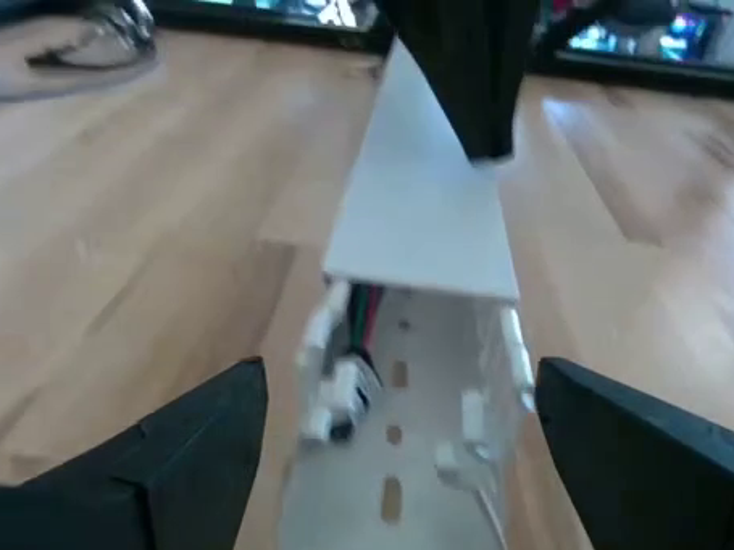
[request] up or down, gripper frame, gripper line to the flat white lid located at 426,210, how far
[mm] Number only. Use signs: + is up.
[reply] +26
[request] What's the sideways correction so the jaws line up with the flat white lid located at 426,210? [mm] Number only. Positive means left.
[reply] -8
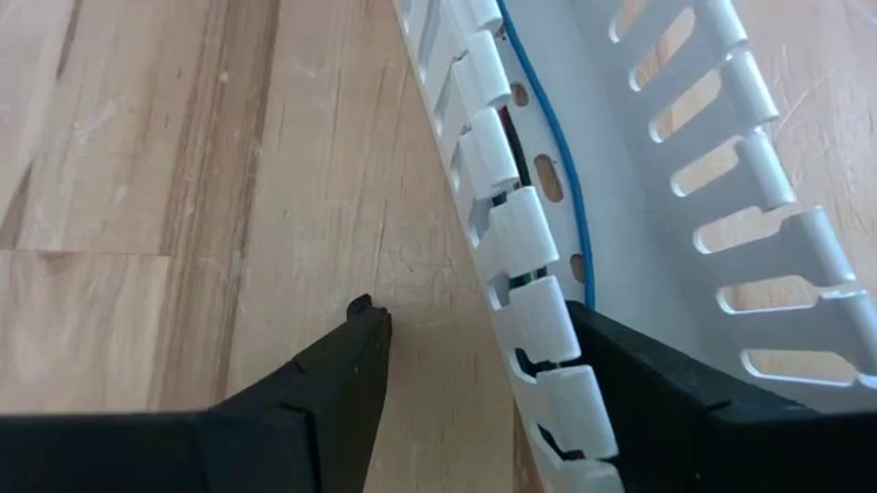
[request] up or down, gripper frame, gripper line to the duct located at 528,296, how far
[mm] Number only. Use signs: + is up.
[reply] +20
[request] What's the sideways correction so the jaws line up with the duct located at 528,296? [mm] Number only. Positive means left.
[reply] -6
